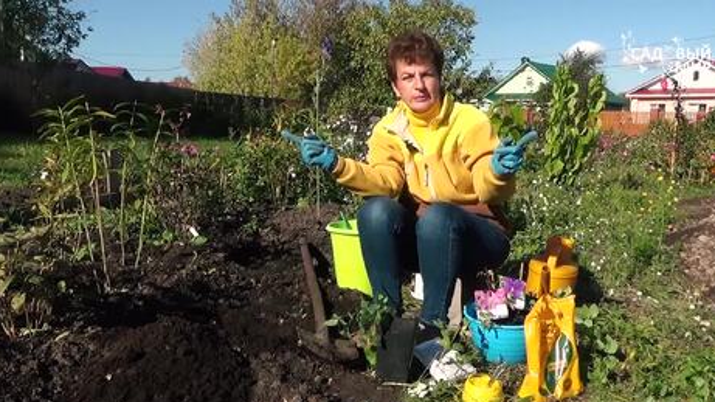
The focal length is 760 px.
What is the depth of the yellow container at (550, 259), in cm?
324.2
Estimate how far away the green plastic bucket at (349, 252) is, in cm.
347.7
